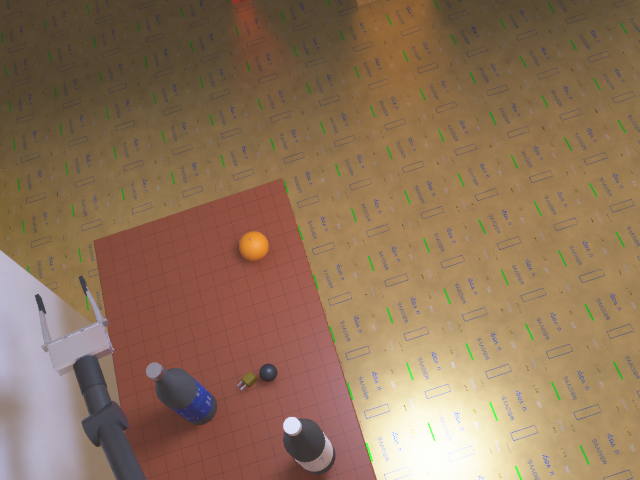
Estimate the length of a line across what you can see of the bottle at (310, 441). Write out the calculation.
True span ≈ 7.2 cm
Opposite edges: (294, 458), (321, 430)
Apparent span = sqrt((321 - 294)^2 + (458 - 430)^2) = 39 px
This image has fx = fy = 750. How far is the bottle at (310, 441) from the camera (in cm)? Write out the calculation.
Distance from the camera = focal length * true span / apparent span = 750 * 7.2 / 39 = 138.5 cm
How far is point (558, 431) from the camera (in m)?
2.159
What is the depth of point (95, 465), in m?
1.985
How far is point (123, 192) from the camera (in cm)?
275.4
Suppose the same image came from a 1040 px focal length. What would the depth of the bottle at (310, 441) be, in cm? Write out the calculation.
Distance from the camera = focal length * true span / apparent span = 1040 * 7.2 / 39 = 192.0 cm
